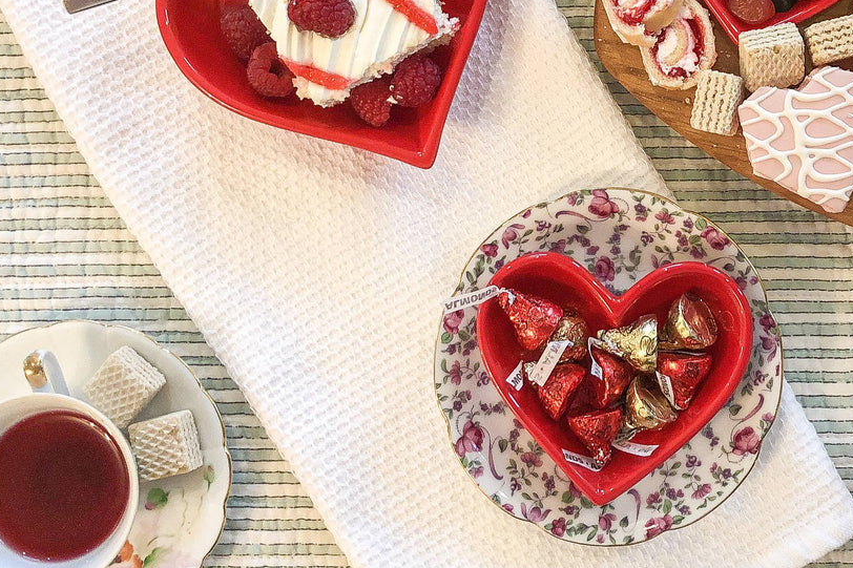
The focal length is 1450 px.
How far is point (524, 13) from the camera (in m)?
0.633
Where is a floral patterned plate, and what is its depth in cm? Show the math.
Pixel: (619, 268)
Edges: (591, 544), (616, 191)
Apparent span = √((616 − 591)² + (544 − 191)²) = 354 px
Real span ≈ 15.0 cm
Depth = focal length × real span ÷ apparent span = 1450 × 15.0 ÷ 354 = 61.4 cm
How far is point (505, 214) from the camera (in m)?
0.637
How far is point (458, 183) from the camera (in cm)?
63.6
